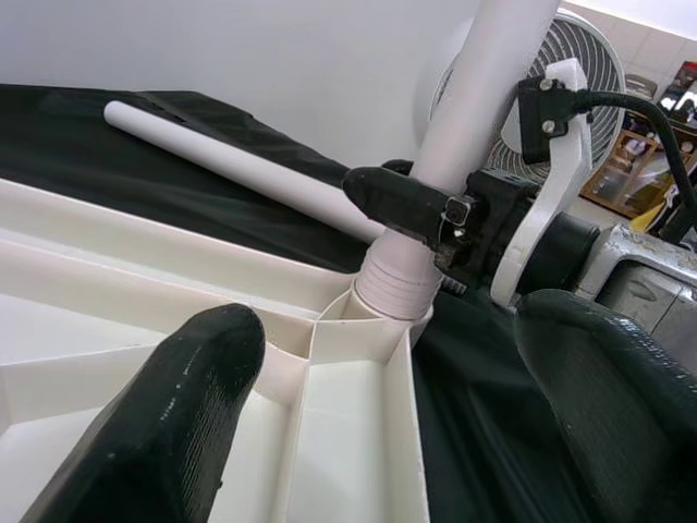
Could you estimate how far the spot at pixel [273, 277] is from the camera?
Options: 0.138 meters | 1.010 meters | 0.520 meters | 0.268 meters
0.268 meters
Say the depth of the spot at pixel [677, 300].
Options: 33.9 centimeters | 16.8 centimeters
16.8 centimeters
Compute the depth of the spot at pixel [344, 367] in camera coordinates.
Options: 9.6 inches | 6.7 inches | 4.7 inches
9.6 inches
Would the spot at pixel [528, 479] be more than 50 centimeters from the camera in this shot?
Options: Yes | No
No
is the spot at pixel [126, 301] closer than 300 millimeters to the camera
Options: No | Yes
Yes
